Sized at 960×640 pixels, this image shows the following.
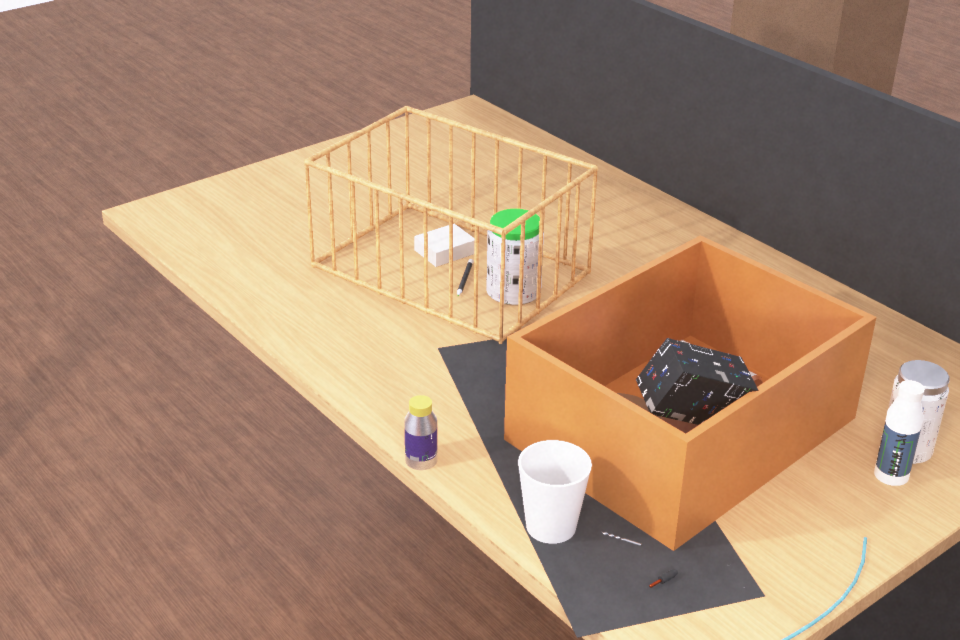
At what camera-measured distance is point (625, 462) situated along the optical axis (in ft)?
5.37

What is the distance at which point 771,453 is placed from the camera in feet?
5.63

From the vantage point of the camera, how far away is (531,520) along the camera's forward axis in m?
1.63

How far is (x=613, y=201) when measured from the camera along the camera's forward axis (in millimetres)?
2403

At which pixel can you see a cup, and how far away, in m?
(553, 502), 1.592 m

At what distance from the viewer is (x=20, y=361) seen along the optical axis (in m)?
3.42

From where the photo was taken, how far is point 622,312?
186.9 centimetres

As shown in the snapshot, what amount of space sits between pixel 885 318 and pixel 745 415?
576 mm

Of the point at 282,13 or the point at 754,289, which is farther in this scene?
the point at 282,13

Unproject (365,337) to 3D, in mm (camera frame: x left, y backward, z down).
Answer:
(175, -2021, 27)

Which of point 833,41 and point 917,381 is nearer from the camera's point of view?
point 917,381

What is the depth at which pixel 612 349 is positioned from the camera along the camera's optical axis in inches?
74.45

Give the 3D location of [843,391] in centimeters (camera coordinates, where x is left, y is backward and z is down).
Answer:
(-49.4, -179.8, 9.7)

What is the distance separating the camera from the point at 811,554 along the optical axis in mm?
1632

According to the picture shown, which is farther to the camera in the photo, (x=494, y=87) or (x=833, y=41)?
(x=833, y=41)

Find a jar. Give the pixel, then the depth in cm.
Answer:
[513, 257], 204.7 cm

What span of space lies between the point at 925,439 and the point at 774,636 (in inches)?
15.83

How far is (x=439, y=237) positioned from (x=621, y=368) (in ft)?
1.49

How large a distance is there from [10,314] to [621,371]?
2.24 metres
